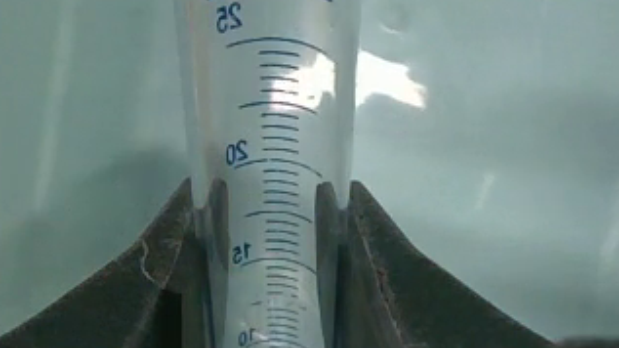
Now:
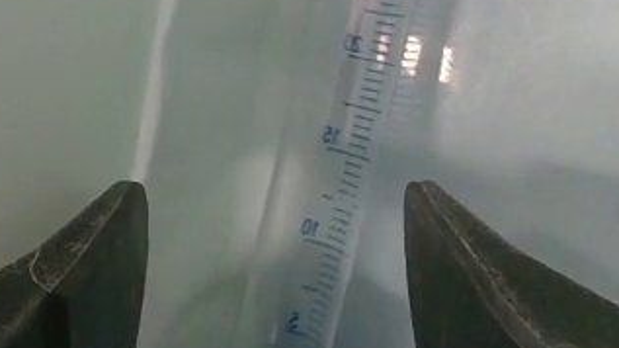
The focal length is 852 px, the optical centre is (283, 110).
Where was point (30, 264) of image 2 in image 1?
on the gripper
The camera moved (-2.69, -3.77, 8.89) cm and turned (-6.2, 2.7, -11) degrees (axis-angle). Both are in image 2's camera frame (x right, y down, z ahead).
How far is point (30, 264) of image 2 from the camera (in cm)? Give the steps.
In image 1: it moves with the camera, so can't triangulate
Depth by eye: about 10.4 cm
